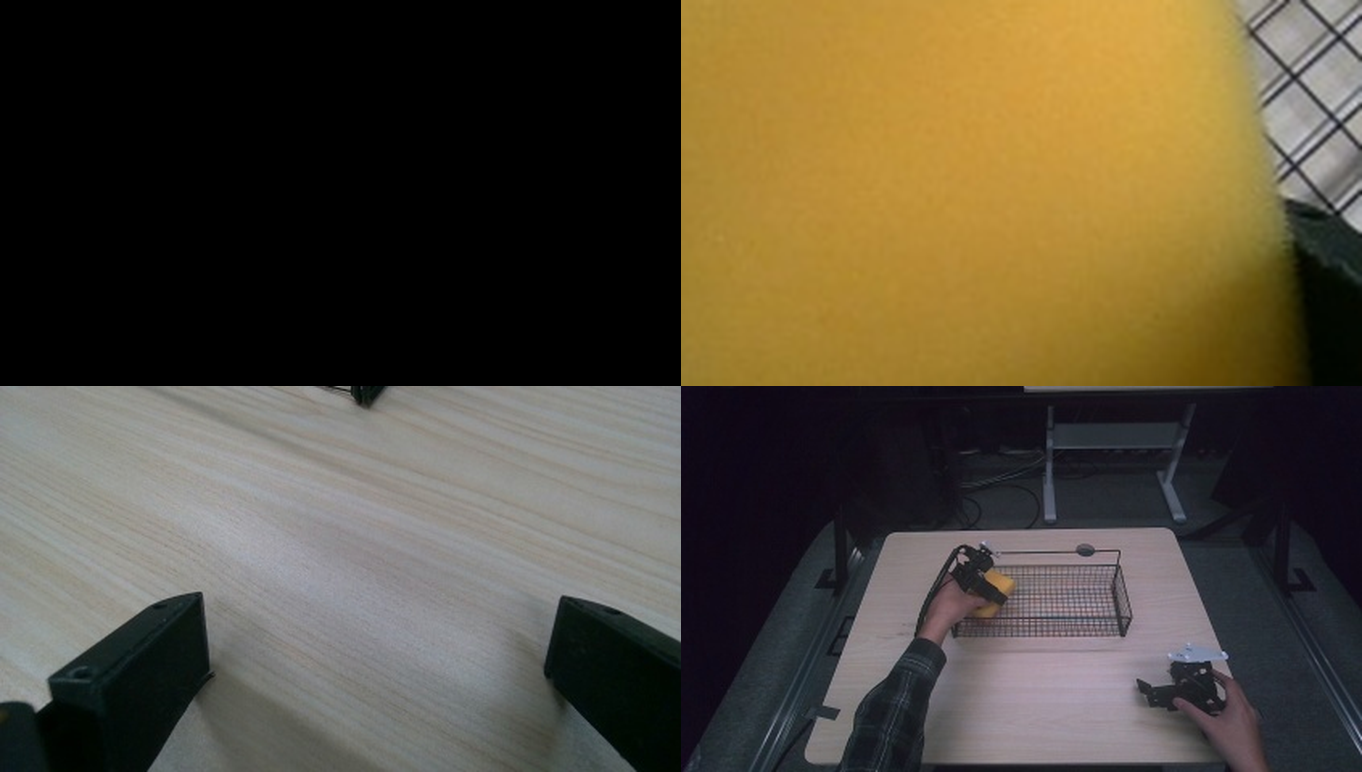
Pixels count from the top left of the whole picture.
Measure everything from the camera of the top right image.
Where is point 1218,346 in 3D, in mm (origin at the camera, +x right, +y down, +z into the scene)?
(18, 15, 85)

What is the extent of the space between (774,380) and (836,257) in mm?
12

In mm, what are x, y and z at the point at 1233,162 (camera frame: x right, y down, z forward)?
(20, -3, 87)

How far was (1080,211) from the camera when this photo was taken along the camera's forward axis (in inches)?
3.22

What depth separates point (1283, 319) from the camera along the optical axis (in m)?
0.088

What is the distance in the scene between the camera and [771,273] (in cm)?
7.4

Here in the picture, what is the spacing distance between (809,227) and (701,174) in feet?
0.036

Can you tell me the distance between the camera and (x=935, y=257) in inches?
3.05

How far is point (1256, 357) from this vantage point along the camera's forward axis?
0.284 feet

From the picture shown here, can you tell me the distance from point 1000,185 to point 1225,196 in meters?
0.022

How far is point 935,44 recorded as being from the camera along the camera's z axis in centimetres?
7.9

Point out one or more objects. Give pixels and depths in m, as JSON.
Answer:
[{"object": "sponge", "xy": [897, 254], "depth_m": 0.077}]

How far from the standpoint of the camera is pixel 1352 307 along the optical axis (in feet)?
0.274

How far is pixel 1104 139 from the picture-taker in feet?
0.272

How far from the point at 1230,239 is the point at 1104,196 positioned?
0.013 m
